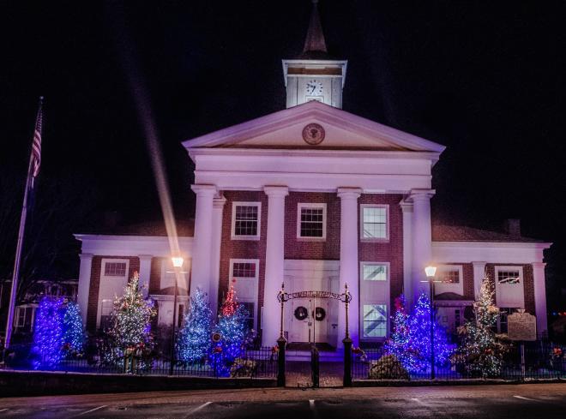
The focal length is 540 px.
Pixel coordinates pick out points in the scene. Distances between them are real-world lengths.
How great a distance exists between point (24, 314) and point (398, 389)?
43.0 m

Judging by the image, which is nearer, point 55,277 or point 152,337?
point 152,337

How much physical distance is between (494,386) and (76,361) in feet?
58.2

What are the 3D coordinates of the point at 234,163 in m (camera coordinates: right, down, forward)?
(-2.61, -2.50, 29.34)

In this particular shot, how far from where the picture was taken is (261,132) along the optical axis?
2945 cm

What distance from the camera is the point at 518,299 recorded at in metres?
33.4

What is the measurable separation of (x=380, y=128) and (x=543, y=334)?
1517 cm

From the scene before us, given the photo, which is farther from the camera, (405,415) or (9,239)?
(9,239)

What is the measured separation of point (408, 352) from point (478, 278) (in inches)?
522

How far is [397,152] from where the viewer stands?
94.7 feet

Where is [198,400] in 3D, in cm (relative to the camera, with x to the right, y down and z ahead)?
(-235, 533, 1517)

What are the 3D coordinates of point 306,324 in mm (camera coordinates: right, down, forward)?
(1325, 6454, 30578)

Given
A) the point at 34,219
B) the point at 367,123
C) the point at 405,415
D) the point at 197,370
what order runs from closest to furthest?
the point at 405,415 → the point at 197,370 → the point at 367,123 → the point at 34,219

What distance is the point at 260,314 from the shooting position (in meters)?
30.4

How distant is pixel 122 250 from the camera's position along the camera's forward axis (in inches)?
1356

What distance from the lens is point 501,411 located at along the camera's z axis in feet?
41.9

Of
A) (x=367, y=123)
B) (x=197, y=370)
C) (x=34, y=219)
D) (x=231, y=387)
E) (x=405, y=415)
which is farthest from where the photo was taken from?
(x=34, y=219)

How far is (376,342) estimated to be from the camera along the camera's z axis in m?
29.3

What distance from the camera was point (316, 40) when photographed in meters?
43.4

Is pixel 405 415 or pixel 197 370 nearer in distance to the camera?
pixel 405 415

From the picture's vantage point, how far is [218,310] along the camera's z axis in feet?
96.2

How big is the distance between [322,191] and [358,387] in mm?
13278

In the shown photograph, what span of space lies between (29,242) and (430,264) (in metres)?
25.9
